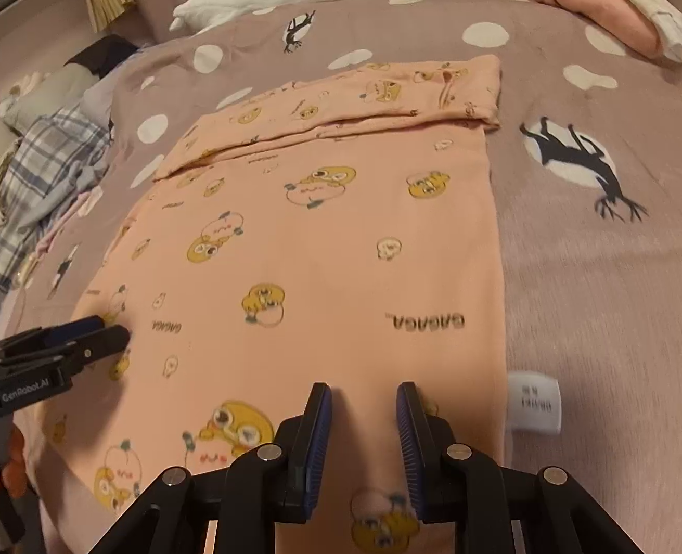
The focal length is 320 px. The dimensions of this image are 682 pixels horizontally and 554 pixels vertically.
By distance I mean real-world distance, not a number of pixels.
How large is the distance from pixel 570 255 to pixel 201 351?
19.1 cm

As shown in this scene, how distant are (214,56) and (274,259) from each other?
1.940 ft

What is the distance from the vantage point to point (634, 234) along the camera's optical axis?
0.115 m

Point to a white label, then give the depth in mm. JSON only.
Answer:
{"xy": [533, 403], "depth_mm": 91}

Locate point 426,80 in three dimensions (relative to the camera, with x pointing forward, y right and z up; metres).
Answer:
(0.253, 0.074, 0.186)

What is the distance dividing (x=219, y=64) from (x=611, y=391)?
0.728m

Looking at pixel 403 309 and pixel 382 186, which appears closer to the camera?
pixel 403 309

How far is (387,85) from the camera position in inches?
10.58

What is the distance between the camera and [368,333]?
135mm

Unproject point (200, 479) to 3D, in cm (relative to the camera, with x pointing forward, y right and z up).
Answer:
(6.7, -3.9, -5.2)

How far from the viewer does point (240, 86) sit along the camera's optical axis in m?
0.488

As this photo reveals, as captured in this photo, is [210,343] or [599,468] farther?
[210,343]

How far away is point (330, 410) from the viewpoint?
111mm

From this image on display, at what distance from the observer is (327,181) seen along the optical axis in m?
0.210

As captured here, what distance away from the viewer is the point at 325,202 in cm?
19.6

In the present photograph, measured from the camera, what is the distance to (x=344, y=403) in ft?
0.390

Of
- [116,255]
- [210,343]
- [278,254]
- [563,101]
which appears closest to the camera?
[210,343]

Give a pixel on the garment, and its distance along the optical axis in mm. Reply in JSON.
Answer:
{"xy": [326, 265], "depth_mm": 164}

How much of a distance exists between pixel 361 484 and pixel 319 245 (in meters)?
0.121
